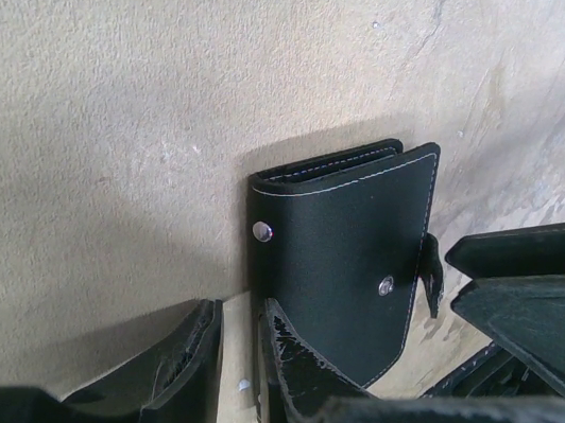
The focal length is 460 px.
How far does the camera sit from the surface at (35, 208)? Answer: 10.4 cm.
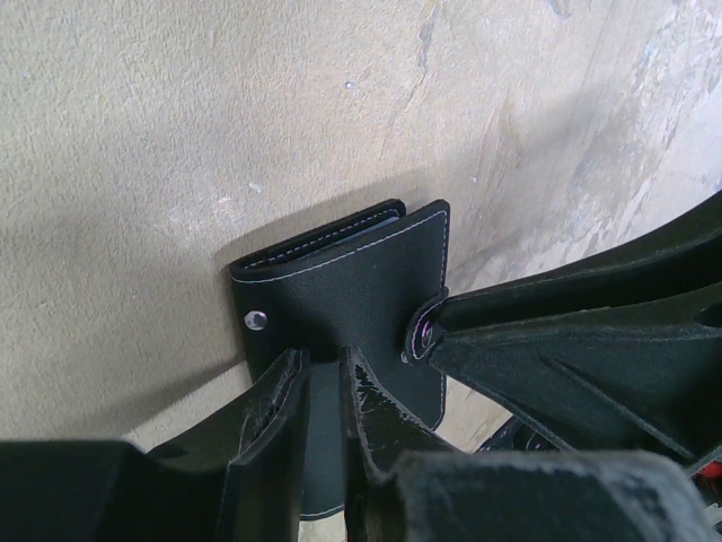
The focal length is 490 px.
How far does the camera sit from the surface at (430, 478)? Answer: 3.2 cm.
